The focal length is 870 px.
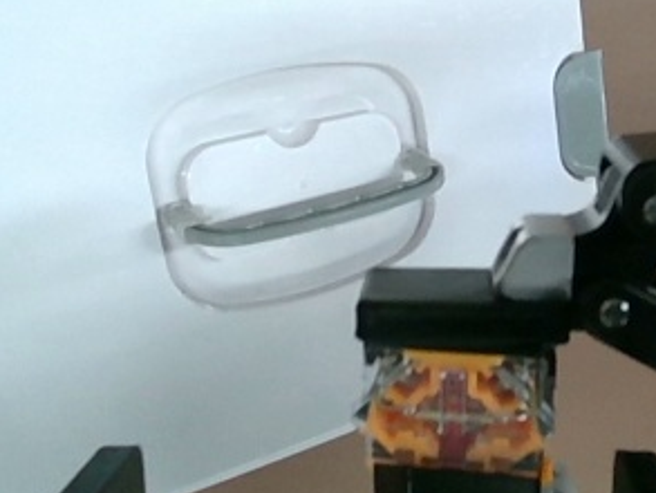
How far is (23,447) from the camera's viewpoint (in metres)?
0.345

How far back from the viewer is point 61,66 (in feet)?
1.056

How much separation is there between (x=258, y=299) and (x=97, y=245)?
69 millimetres

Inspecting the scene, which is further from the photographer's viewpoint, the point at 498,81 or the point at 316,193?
the point at 498,81

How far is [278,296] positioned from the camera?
375 millimetres

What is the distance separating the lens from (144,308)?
353mm

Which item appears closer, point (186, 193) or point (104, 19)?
point (104, 19)

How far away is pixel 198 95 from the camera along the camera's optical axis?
0.346 meters

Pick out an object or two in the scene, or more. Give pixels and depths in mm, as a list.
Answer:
- switch (462, 491): 166 mm

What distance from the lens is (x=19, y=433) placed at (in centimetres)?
34.4

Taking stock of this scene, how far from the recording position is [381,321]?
16.0cm

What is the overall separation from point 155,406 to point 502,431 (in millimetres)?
228

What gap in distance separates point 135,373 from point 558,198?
0.213 meters

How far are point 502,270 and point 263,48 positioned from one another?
0.219 meters

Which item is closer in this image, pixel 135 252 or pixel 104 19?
pixel 104 19

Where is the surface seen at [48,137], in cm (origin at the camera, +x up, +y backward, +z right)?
(4.0, -32.5, -10.0)

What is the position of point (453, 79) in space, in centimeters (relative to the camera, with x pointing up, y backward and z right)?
(7.6, -38.8, 5.7)

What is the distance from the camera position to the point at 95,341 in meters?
0.347
